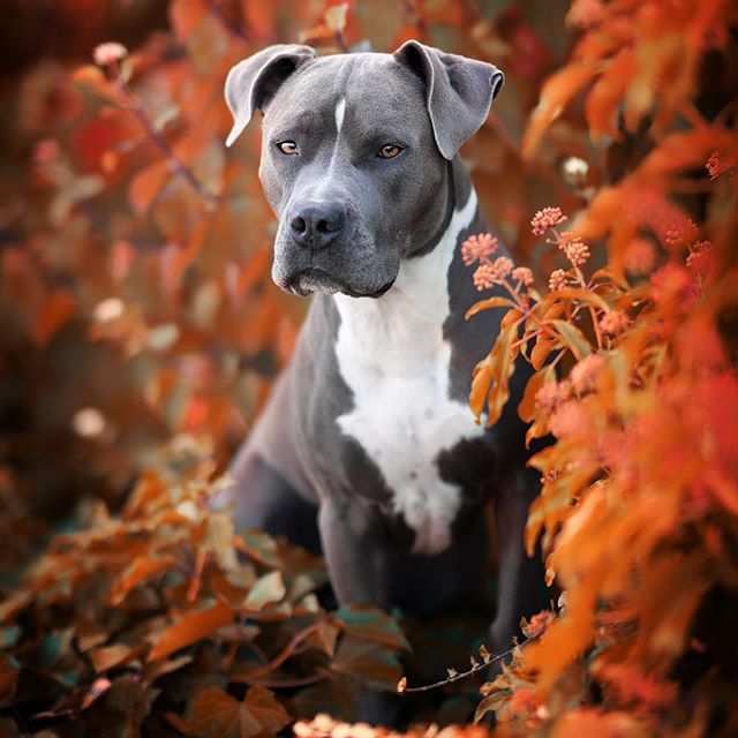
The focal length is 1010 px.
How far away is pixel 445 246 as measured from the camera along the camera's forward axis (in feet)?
7.88

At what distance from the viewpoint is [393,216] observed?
7.38 ft

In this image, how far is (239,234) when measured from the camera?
3.39 m

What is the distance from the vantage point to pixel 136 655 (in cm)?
271

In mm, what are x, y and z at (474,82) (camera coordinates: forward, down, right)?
(2328, -658, 242)

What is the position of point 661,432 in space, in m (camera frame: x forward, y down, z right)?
(1.37, 0.09, 0.40)

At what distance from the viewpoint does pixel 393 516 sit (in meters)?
2.60

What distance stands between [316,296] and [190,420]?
5.70ft

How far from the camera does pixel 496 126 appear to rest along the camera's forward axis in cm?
311

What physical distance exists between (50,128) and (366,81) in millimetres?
3085

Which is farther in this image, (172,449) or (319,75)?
(172,449)

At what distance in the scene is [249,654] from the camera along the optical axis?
2.80 m

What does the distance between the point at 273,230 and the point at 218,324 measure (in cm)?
83

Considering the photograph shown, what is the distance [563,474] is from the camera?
180 centimetres

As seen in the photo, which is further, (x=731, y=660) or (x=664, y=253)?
(x=664, y=253)

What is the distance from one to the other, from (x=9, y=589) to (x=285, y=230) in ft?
7.04

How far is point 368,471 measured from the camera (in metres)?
2.51

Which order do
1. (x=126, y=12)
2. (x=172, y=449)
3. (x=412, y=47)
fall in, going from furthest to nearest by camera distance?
(x=126, y=12)
(x=172, y=449)
(x=412, y=47)

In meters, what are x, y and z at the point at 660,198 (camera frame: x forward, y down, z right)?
(1.46, -0.24, 0.42)

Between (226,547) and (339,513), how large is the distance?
1.05 feet

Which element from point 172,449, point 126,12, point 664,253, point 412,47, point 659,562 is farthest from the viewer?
point 126,12

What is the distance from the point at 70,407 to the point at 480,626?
275cm

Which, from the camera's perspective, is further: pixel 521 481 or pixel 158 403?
pixel 158 403
